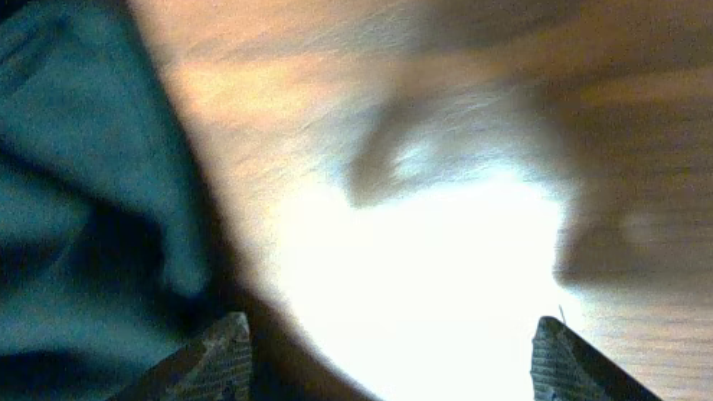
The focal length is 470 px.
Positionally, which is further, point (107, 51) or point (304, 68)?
point (107, 51)

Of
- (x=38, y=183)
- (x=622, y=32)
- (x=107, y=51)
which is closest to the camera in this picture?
(x=622, y=32)

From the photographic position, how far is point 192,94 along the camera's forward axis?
0.415ft

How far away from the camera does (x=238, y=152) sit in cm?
12.8

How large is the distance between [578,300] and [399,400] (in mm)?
63

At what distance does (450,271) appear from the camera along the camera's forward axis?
11.5 centimetres

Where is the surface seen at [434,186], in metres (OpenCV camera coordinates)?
(0.018, -0.003, 0.108)

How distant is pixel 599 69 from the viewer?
0.278ft

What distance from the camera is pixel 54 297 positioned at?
6.68 inches

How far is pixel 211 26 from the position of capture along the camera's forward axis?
11.6 cm

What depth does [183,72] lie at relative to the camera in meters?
0.125

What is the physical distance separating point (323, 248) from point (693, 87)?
0.092 meters

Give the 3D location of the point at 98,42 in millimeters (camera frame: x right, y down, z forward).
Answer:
(-70, -43, 131)

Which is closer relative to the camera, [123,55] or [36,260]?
[123,55]

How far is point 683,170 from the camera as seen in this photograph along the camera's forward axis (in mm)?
85

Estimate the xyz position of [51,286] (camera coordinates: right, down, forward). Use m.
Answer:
(-0.104, 0.029, 0.169)

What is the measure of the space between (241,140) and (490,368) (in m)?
0.089

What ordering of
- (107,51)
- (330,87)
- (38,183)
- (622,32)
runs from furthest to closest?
(38,183) → (107,51) → (330,87) → (622,32)

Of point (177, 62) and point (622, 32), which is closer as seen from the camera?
point (622, 32)

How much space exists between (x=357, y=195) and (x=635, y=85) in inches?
2.59

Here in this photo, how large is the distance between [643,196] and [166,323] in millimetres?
147

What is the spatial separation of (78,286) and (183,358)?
11.3 cm

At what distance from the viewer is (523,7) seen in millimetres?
86
